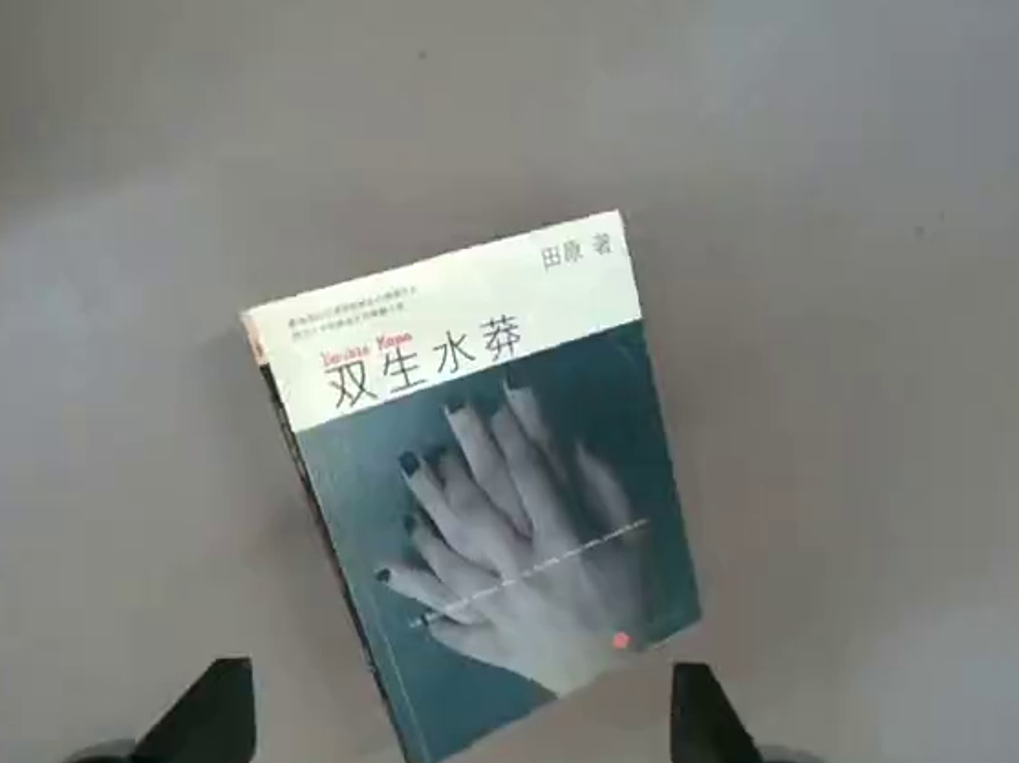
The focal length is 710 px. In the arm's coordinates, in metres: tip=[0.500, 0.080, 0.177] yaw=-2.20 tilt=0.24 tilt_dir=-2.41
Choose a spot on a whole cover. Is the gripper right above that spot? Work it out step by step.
Whole cover: pixel (478, 478)
Where the gripper would land: (407, 502)
Error right in the image ≈ 0.031 m
Error up in the image ≈ 0.007 m
Image right, in the arm's axes = (cos(yaw), sin(yaw)) = (cos(-2.20), sin(-2.20)) = (-0.589, -0.808)
Image up, in the arm's axes = (-sin(yaw), cos(yaw)) = (0.808, -0.589)
Move = error right × image right + error up × image up = 0.031 × (-0.589, -0.808) + 0.007 × (0.808, -0.589) = (-0.013, -0.029) m
New position = tip + move = (0.500, 0.080) + (-0.013, -0.029) = (0.487, 0.051) m
Distance to move = √((-0.013)² + (-0.029)²) = 0.032 m
Lined up (within 0.02 m)? 0.032 ≥ 0.02, so no
